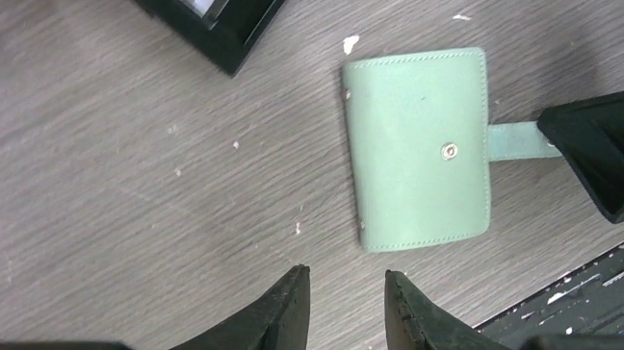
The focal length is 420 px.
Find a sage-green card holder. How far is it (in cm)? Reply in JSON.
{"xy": [416, 95], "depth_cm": 21.9}
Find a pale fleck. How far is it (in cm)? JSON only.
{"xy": [351, 40], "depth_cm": 22.5}
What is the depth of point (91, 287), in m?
0.23
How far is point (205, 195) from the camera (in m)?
0.23
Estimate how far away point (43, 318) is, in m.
0.23
